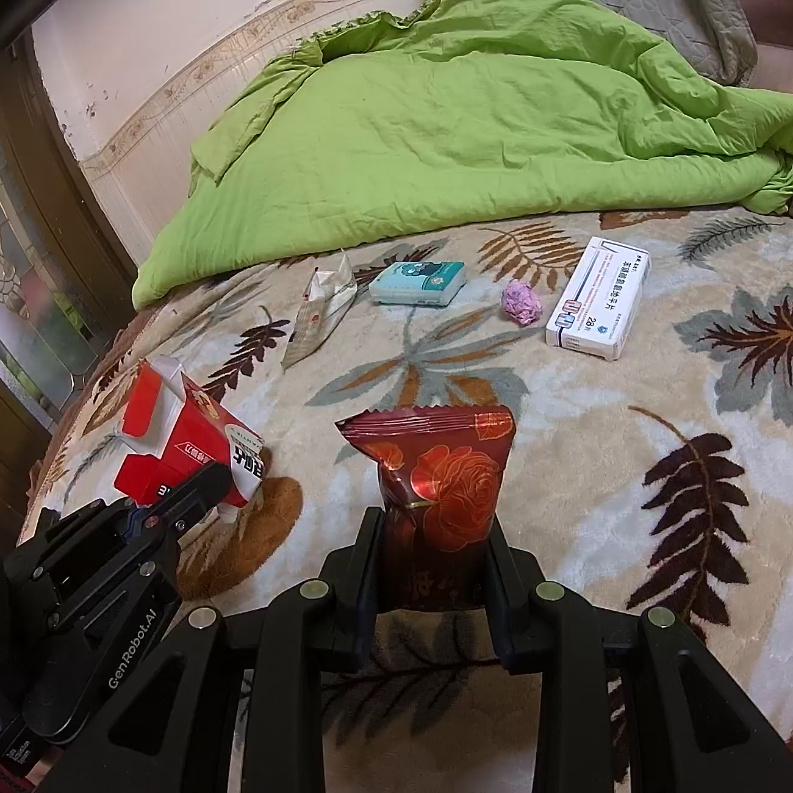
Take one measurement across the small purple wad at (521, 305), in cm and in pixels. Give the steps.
True span ≈ 3.2 cm
Endpoints: (506, 286), (534, 321)
Span in pixels = √((534 - 506)² + (321 - 286)²) = 45 px
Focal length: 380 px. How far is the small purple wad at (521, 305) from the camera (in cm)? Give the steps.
Distance = focal length × true span / span in pixels = 380 × 3.2 / 45 = 27.0 cm
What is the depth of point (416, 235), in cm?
43.5
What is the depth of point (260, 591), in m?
0.17
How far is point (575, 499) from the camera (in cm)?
16.6
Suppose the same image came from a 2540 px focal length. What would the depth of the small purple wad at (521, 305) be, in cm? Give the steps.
Distance = focal length × true span / span in pixels = 2540 × 3.2 / 45 = 180.6 cm
